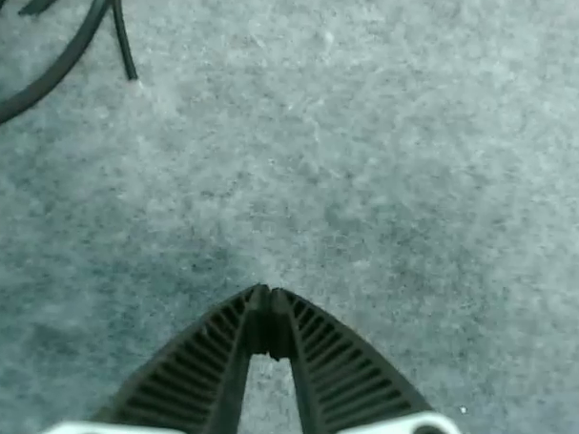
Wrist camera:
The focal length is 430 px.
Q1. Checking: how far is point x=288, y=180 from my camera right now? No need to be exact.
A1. 16 cm.

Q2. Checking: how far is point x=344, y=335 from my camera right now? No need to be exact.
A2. 10 cm.

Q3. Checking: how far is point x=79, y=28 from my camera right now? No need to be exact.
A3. 16 cm.

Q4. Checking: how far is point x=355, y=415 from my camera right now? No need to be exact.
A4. 8 cm.

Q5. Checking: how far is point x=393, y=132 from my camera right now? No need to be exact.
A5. 17 cm.

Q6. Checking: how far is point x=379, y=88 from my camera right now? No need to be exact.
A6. 18 cm.

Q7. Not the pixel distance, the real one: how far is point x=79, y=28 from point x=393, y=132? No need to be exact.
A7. 12 cm.

